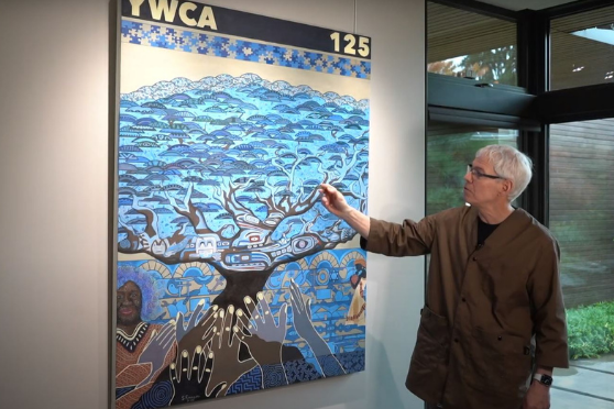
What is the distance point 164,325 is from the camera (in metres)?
2.43

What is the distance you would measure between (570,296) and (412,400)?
1.21 metres

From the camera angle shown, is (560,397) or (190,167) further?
(560,397)

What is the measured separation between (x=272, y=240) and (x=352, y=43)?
0.96 metres

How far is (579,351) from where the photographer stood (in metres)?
3.68

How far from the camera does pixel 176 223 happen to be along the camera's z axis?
243 cm

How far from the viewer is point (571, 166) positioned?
3.72 meters

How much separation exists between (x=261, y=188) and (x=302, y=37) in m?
0.67

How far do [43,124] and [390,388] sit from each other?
1.94 m

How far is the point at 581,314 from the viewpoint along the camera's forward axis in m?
3.68

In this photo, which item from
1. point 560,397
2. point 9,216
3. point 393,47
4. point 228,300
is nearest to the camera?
point 9,216

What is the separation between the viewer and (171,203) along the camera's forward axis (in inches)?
95.3

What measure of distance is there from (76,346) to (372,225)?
1.16 metres

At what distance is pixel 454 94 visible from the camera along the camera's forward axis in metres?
3.40

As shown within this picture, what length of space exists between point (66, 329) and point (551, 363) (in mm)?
1734

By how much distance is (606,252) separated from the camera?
11.8 ft

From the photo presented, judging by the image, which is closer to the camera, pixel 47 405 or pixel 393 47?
pixel 47 405

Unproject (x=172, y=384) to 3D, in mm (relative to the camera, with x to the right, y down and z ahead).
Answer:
(-507, 677, 2443)

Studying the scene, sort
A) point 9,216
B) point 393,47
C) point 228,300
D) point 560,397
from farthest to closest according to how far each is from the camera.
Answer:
point 560,397, point 393,47, point 228,300, point 9,216

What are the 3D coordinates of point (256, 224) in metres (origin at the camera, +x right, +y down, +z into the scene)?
(-0.20, 0.08, 2.62)

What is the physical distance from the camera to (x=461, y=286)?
2.43 metres

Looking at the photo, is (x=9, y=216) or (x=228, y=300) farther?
(x=228, y=300)

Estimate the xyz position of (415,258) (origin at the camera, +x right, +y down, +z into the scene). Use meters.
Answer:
(0.53, 0.27, 3.17)
